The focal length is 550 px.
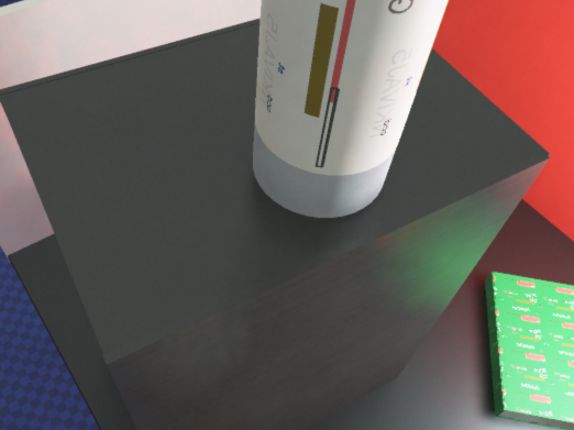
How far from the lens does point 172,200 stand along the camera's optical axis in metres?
0.34

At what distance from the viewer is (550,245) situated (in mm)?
880

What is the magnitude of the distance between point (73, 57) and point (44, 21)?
8.3cm

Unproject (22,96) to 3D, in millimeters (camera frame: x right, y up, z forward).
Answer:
(-185, 83, 381)

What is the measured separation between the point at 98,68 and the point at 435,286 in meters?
0.33

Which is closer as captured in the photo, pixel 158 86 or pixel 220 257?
pixel 220 257

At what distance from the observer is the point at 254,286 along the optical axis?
0.31 m

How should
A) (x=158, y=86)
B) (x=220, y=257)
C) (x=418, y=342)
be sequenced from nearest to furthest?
(x=220, y=257) < (x=158, y=86) < (x=418, y=342)

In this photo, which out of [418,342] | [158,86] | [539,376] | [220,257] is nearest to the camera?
[220,257]

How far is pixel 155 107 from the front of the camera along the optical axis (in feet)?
1.26

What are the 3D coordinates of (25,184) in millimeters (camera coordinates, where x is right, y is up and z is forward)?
(-495, 58, 1028)

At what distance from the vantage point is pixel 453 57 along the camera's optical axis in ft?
3.25

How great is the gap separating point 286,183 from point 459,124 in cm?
15.4

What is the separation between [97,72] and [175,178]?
12.0 centimetres

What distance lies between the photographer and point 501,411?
0.69m

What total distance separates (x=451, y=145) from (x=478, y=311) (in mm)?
478

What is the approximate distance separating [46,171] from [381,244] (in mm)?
215

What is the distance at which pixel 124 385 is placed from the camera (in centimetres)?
30.1

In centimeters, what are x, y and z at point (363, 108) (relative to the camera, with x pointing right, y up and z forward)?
(3.7, 5.2, 26.9)

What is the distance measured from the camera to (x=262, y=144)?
32.1 cm

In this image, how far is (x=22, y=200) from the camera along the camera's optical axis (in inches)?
41.36

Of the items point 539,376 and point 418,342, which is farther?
point 539,376
